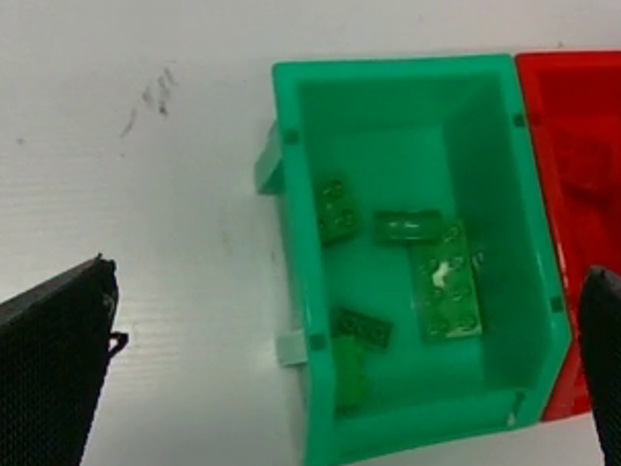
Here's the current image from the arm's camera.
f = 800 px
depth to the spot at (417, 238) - 41.5 cm.
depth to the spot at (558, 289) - 36.2 cm.
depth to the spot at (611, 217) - 45.7 cm.
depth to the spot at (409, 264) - 42.9 cm.
